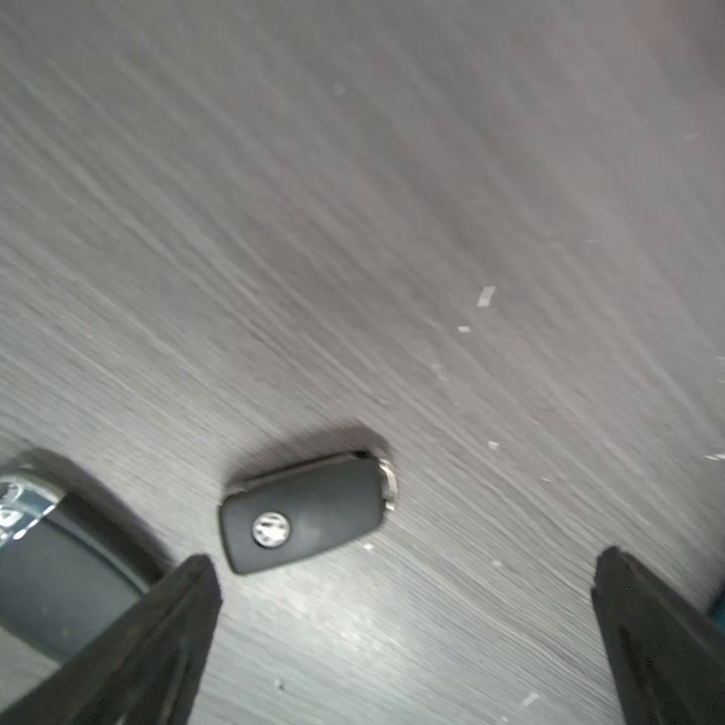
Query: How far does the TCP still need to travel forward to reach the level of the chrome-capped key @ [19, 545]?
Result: 2.9 cm.
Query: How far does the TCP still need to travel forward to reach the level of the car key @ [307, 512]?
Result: 5.0 cm.
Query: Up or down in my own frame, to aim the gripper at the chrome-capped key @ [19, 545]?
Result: Down.
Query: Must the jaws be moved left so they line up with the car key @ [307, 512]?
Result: Yes.
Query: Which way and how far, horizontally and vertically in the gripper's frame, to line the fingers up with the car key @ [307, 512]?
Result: Left: 3.5 cm; down: 3.4 cm.
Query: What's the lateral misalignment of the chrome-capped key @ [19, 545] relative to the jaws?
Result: Left: 12.4 cm.
